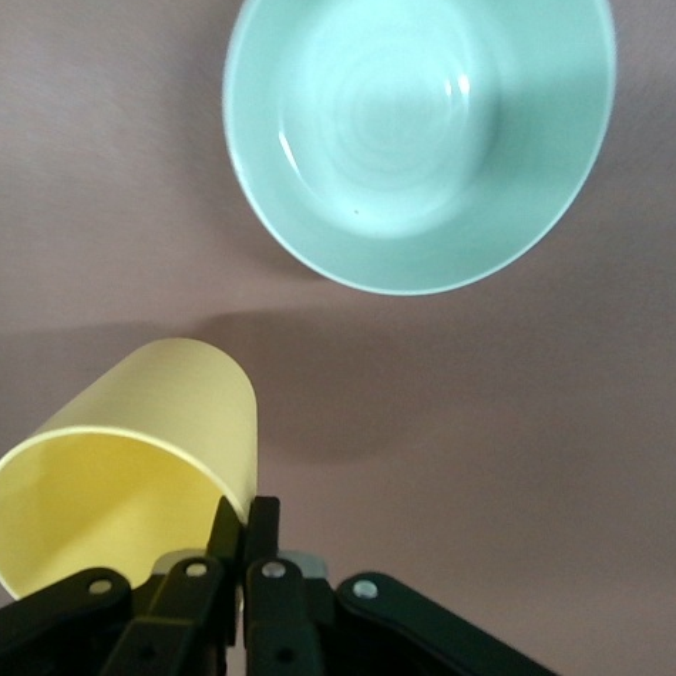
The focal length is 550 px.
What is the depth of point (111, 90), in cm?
20.9
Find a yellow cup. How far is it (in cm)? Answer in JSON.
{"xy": [118, 483], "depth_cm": 20.2}
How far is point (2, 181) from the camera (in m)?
0.221
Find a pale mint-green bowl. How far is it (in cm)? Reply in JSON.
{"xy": [413, 134], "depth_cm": 21.3}
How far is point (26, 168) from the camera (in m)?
0.219
